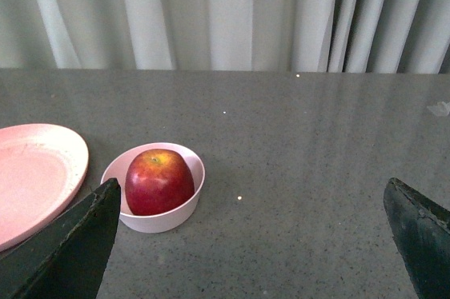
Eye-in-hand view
Tell me whether the bowl at (164, 221) is left or right of the end effector. Left for the bowl at (164, 221).
Please estimate how far the bowl at (164, 221) lies ahead of the gripper tips along its pointing axis. The bowl at (164, 221) is 6.7 inches ahead.
Does the apple at (158, 184) appear on the left or right relative to the tool tip? Left, as far as I can tell.
